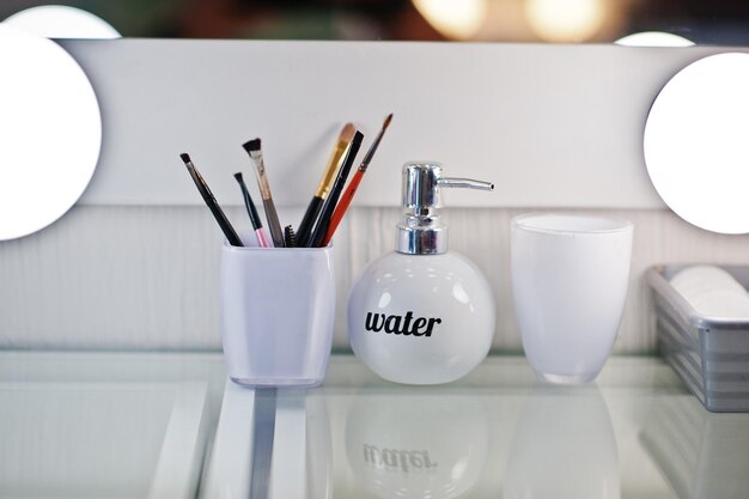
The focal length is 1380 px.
### what's the real distance the chrome pump head @ <425, 208> to the white cylindrical brush holder @ <276, 314>
12.6 cm

### camera to the black brush handle @ <335, 193> distance pls
95.9 cm

### Estimate the camera's range to the makeup brush @ <354, 184>.
97.7 cm

### What depth would a depth sensor at the camera report for the white ceramic cup @ <568, 291>?
95.2 cm

### Taking depth into account, what's the distance between the makeup brush @ <354, 184> and the soap dispenser @ <422, 294>?
9.6 cm

### If I drew a straight line from the black brush handle @ <335, 193> to the white ceramic cup @ <568, 291>, how long would it be?
17.5 cm

### Can you measure point <223, 119> to point <131, 72>?
7.5 cm

